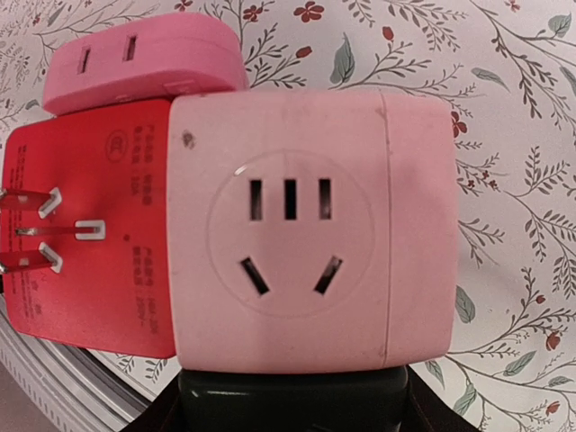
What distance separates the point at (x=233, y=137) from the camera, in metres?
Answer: It's about 0.056 m away.
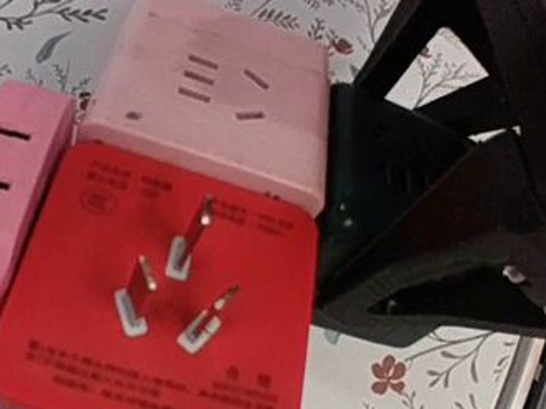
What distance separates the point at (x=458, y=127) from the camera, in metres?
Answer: It's about 0.179 m away.
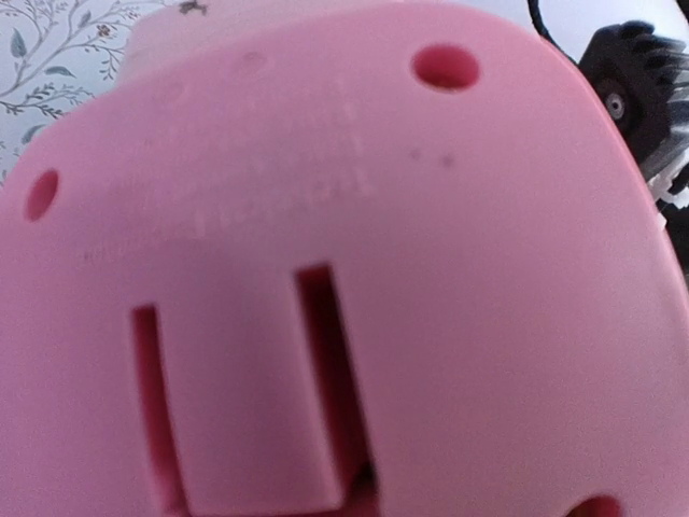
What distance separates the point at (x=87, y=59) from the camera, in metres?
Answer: It's about 0.232 m away.
